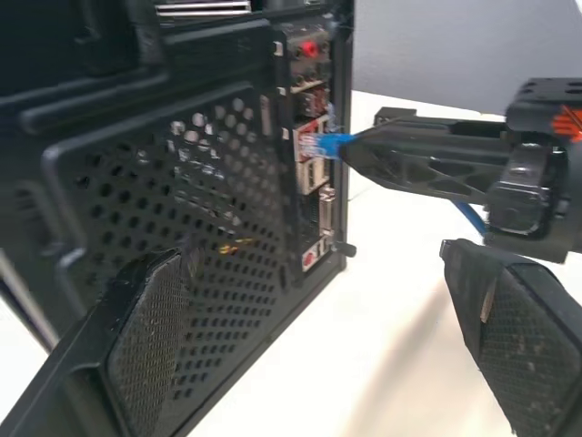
The estimated depth of pixel x=95, y=154 from the camera is 0.109 metres.
The camera is separated from pixel x=470, y=162 by 0.129 metres.
In this image, the depth of pixel x=526, y=168 is roughly 0.103 metres.
The real-world distance between pixel x=95, y=154 and pixel x=456, y=262 is approximately 0.109 metres.
